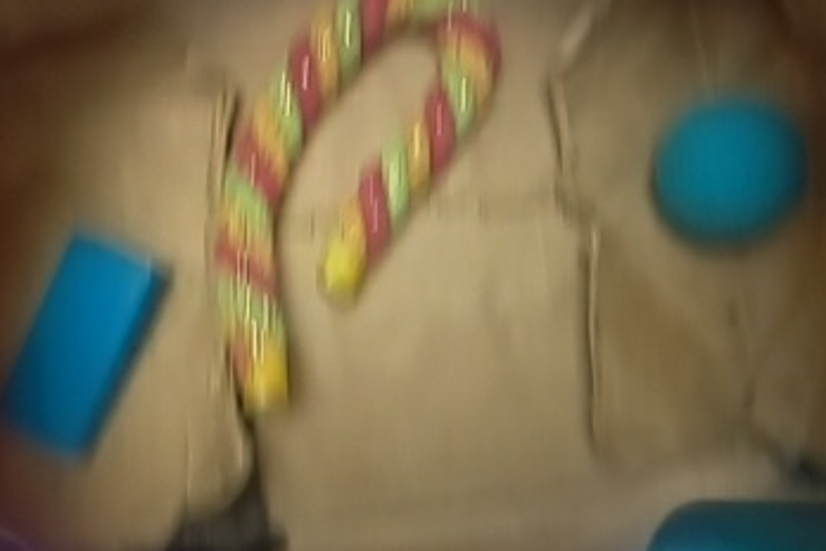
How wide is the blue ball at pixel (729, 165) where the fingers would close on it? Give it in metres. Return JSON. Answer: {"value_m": 0.041}
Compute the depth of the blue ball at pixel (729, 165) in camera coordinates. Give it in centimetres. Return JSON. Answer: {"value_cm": 21.4}
